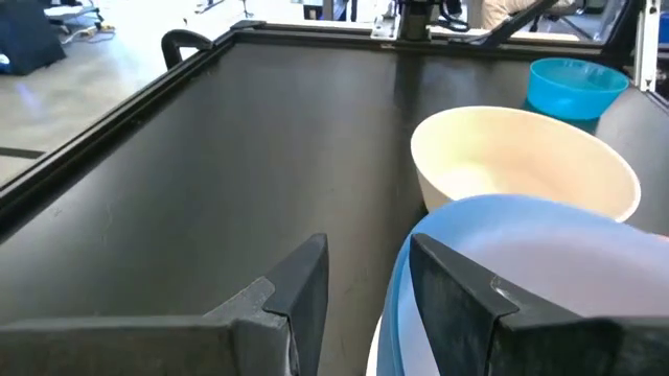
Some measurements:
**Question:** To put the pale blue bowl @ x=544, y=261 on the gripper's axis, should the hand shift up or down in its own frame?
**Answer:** Down.

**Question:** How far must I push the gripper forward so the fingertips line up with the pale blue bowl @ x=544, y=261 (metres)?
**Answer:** Approximately 0.033 m.

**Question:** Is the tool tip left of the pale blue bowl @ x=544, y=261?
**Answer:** Yes.

